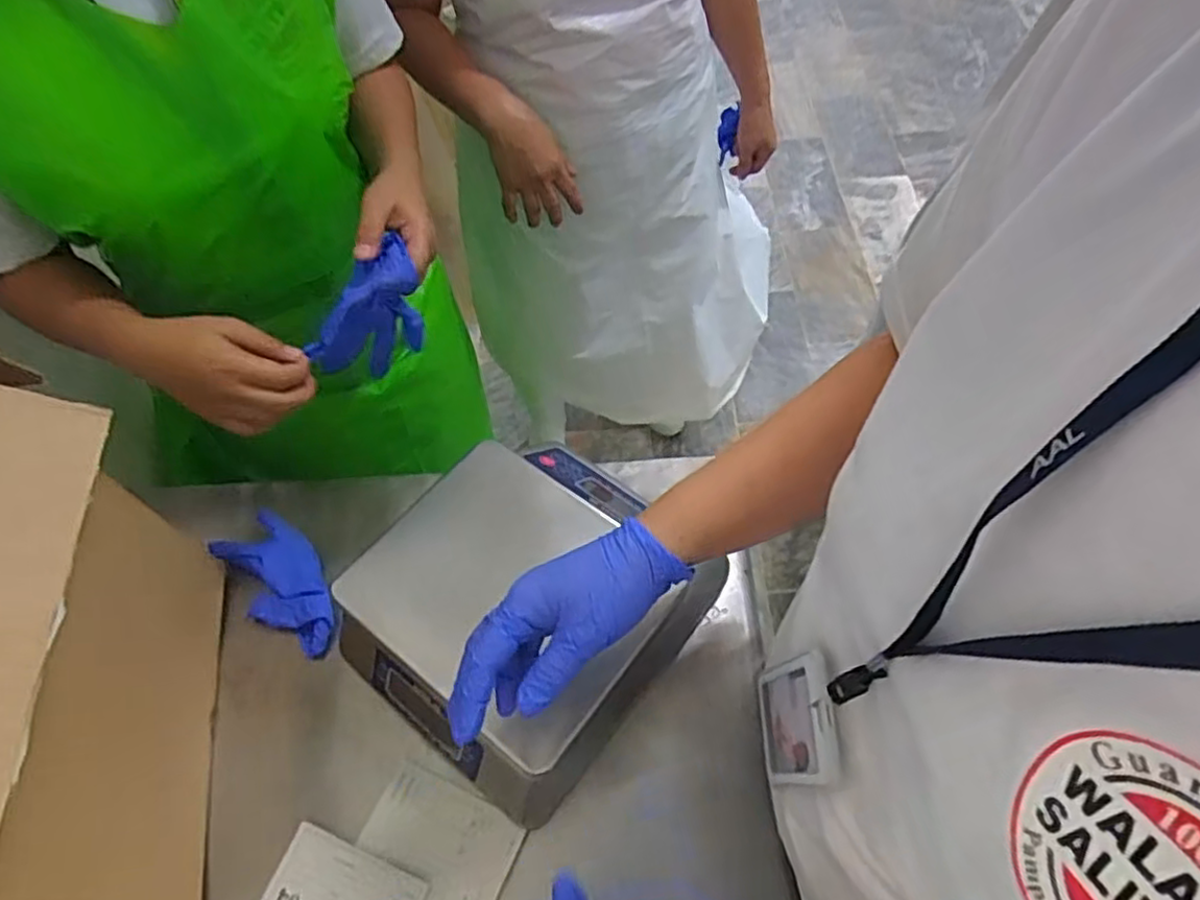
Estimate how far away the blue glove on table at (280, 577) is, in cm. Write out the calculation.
Endpoints: (258, 512), (334, 636)
Physical span ≈ 13.6 cm
Span in pixels = sqrt((334 - 258)^2 + (636 - 512)^2) = 145 px
Focal length ≈ 720 px
Depth = focal length * physical span / span in pixels = 720 * 13.6 / 145 = 67.5 cm
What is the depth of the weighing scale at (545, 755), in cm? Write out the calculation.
Endpoints: (622, 484), (423, 739)
Physical span ≈ 27.1 cm
Span in pixels = sqrt((622 - 423)^2 + (739 - 484)^2) = 323 px
Depth = focal length * physical span / span in pixels = 720 * 27.1 / 323 = 60.4 cm
